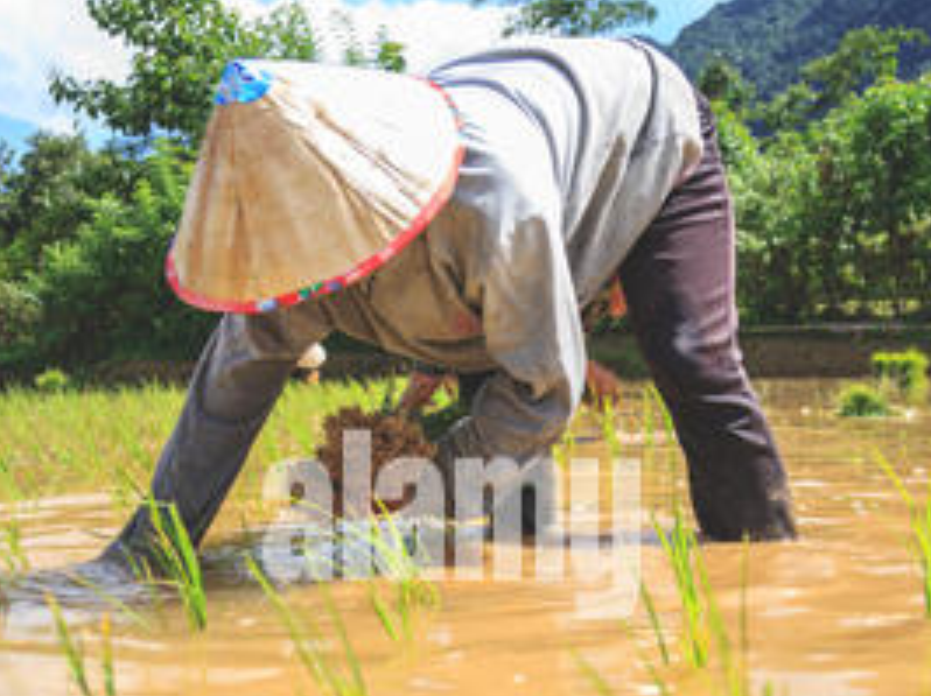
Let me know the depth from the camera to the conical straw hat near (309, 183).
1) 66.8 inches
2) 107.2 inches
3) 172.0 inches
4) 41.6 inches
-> 1
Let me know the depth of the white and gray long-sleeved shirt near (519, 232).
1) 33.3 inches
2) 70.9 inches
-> 2
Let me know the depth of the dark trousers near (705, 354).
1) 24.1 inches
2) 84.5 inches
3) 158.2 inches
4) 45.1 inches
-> 2
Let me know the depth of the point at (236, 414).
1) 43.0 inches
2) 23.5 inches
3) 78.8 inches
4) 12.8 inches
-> 3
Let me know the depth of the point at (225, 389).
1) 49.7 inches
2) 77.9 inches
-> 2
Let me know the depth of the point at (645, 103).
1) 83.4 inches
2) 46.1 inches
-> 1
